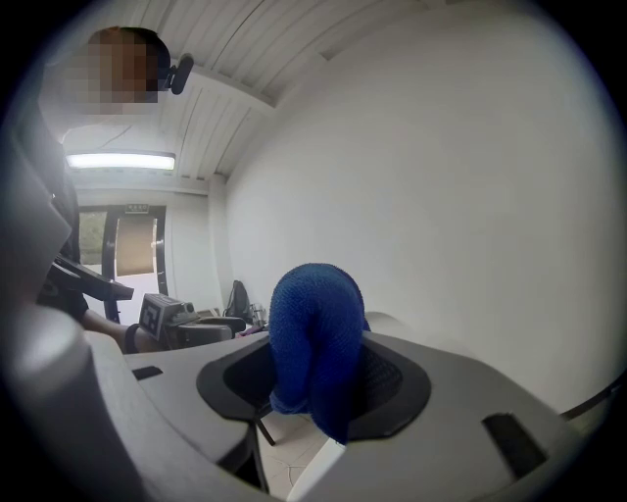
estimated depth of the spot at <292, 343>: 2.8 inches
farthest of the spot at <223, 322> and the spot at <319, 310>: the spot at <223, 322>
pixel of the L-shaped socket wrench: no L-shaped socket wrench in this image
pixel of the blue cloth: <313, 325>
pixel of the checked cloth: not in view
